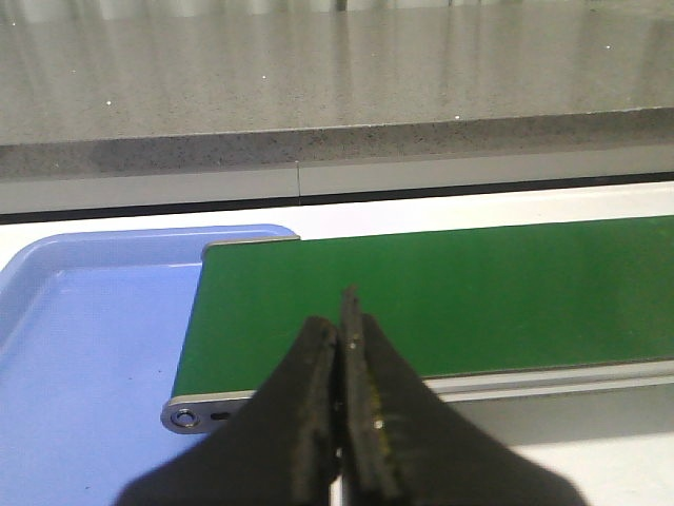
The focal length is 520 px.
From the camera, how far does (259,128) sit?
0.548 metres

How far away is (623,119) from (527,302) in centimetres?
33.1

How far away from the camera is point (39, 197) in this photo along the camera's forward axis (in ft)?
1.858

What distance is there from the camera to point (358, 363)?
3.61 inches

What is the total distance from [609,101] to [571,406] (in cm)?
37.1

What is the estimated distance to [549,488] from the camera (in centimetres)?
6.0

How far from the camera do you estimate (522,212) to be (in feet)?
1.865

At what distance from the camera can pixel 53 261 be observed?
1.598ft

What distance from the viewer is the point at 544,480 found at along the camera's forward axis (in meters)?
0.062

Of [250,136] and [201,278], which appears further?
[250,136]

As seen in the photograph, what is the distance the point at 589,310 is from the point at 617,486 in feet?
0.347

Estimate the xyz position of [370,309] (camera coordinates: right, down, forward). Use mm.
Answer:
(22, 54, 349)

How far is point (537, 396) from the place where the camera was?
0.315m

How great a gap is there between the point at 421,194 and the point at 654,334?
0.324 metres

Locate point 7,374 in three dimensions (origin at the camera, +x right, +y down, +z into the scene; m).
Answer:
(-0.248, 0.109, 0.391)

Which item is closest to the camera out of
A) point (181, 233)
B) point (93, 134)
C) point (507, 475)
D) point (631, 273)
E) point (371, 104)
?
point (507, 475)

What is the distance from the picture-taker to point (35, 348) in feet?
1.359

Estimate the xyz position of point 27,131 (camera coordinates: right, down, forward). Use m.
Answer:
(-0.331, -0.105, 0.556)

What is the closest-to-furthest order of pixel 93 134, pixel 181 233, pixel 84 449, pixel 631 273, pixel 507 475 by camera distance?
pixel 507 475, pixel 84 449, pixel 631 273, pixel 181 233, pixel 93 134

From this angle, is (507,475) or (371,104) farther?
(371,104)

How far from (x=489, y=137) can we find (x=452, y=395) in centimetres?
34.4

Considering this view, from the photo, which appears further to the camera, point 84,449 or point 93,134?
point 93,134

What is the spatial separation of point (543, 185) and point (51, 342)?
0.535 meters
